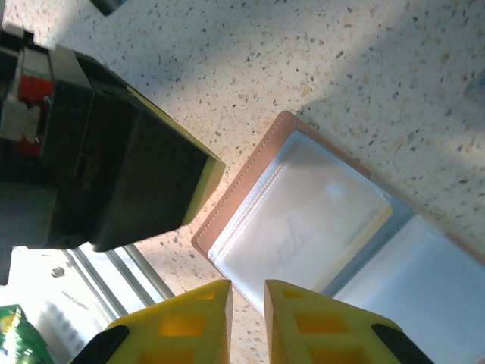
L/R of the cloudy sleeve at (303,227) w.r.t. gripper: Right.
